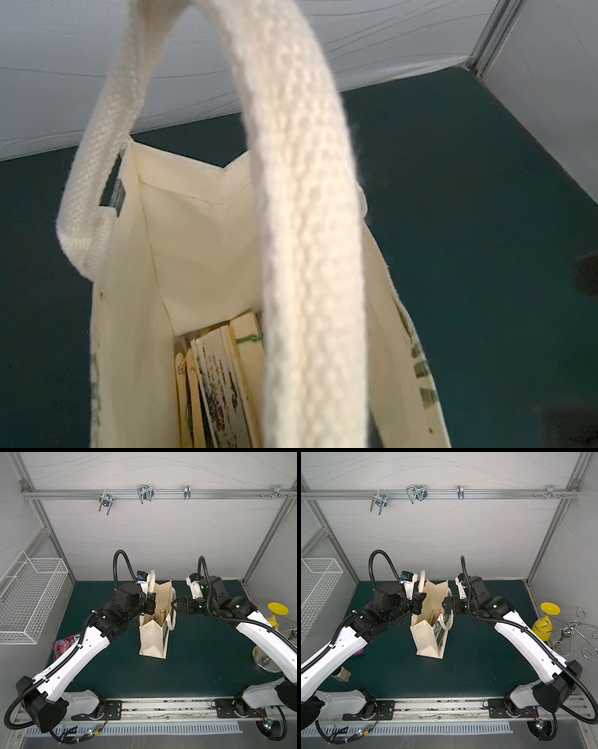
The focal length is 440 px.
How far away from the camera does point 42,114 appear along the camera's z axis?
51.1 cm

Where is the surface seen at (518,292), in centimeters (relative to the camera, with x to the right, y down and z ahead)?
(26.5, 7.5, 53.1)

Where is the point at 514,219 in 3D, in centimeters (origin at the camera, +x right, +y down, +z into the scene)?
(29.4, -0.9, 59.1)

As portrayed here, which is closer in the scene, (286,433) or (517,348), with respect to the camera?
(286,433)

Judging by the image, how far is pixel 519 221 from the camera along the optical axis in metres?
0.590

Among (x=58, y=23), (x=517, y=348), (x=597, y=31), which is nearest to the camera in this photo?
(x=58, y=23)

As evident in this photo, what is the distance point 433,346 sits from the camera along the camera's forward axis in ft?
1.578

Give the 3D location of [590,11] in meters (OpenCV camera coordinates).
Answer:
(0.422, -0.288, 0.594)

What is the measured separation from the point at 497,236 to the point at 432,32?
0.326 metres

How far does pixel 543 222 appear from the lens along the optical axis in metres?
0.597

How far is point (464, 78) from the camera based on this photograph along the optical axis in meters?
0.745

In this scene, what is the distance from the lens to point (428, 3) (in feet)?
2.041

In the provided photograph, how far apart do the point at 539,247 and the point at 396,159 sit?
21.6 cm

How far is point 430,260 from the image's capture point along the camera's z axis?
0.535 meters

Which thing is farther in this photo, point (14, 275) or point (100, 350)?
point (14, 275)

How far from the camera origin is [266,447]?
2.68 inches

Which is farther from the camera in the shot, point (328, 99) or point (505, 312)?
point (505, 312)

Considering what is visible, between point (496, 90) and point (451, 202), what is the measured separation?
0.319m

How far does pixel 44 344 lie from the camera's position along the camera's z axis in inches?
16.89

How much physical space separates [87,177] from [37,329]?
34.8 cm

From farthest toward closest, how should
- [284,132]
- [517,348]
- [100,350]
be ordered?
[517,348]
[100,350]
[284,132]

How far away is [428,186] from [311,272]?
568mm

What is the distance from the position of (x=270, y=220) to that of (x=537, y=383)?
1.673ft
